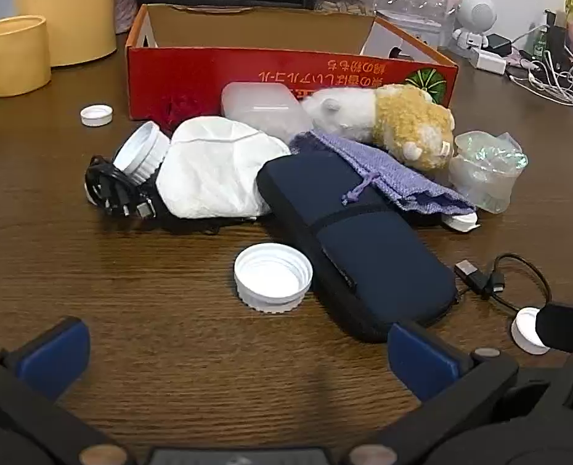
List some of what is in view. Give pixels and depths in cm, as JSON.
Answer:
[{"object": "plush hamster", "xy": [398, 123], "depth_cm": 33.8}, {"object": "yellow mug", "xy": [4, 58], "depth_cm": 39.8}, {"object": "open red cardboard box", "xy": [287, 72], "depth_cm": 39.6}, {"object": "white cloth bag", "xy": [213, 169], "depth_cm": 28.2}, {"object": "navy zip case", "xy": [356, 243], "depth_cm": 24.3}]

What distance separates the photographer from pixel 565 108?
64.3 centimetres

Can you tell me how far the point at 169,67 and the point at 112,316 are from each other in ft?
0.786

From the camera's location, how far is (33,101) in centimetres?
42.2

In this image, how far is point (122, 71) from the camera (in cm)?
50.9

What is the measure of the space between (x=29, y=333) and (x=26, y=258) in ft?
0.201

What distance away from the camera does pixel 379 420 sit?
0.636 feet

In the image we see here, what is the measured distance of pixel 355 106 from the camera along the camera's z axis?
36.9 cm

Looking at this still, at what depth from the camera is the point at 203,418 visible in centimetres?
18.4

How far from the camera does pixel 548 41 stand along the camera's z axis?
795mm

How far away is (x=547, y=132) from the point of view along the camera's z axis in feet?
1.735

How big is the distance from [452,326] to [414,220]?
0.317 ft

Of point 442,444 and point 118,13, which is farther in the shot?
point 118,13

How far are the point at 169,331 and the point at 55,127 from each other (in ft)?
0.872

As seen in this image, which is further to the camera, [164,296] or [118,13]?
[118,13]

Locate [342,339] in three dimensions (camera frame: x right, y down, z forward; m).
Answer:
(0.029, 0.055, 0.230)

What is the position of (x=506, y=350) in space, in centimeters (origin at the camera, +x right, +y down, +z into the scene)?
(12.6, 6.7, 23.3)

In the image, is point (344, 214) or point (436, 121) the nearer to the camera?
point (344, 214)
